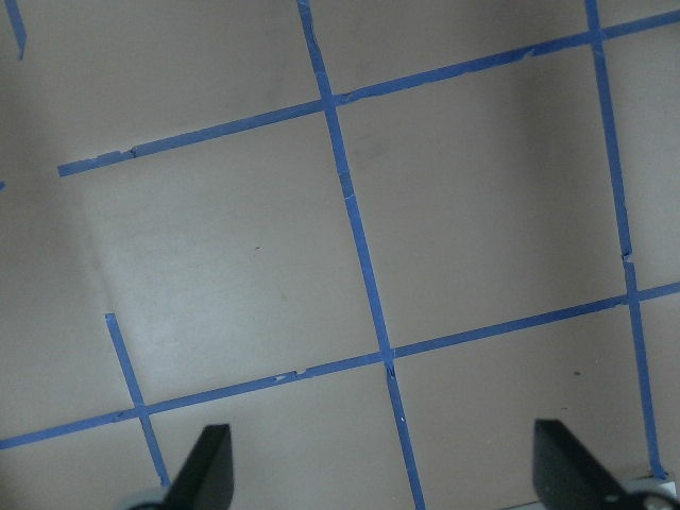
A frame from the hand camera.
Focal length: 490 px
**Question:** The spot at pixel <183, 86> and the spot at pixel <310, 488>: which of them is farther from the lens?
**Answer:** The spot at pixel <310, 488>.

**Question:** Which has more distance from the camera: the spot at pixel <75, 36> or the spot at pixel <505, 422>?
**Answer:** The spot at pixel <505, 422>.

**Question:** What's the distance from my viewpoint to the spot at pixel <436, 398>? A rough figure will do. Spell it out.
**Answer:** Forty-nine centimetres.

